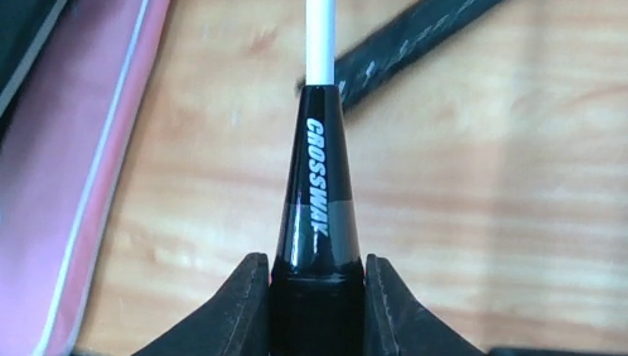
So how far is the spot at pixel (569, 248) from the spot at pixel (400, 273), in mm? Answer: I'd say 84 mm.
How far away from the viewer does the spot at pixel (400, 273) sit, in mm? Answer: It's 286 mm away.
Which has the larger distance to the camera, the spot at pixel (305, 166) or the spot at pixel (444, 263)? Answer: That would be the spot at pixel (444, 263).
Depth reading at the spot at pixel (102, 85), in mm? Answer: 312 mm or so.
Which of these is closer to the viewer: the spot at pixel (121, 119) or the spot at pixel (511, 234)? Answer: The nearer one is the spot at pixel (511, 234).
